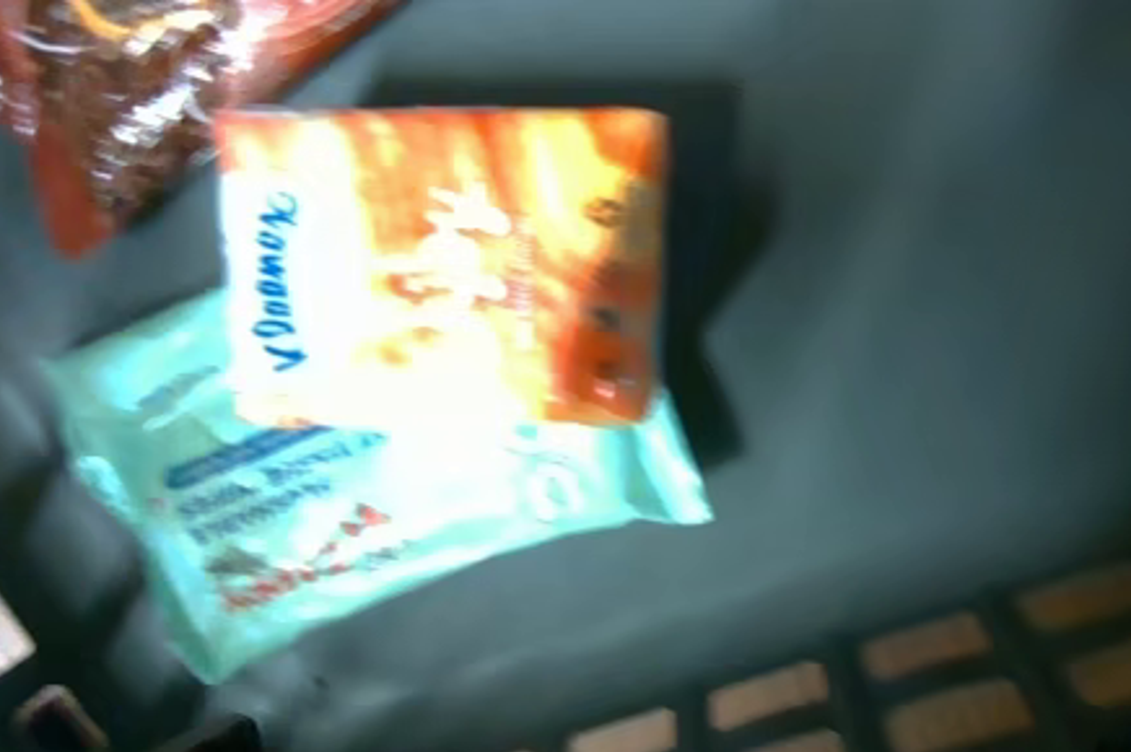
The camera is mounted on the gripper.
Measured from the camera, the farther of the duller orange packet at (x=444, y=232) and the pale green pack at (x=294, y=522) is the pale green pack.
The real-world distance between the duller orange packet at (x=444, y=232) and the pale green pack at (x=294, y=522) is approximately 8 cm.
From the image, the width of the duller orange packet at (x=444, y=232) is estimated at 5 cm.
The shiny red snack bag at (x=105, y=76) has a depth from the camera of 16 cm.
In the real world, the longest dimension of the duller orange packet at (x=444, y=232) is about 7 cm.
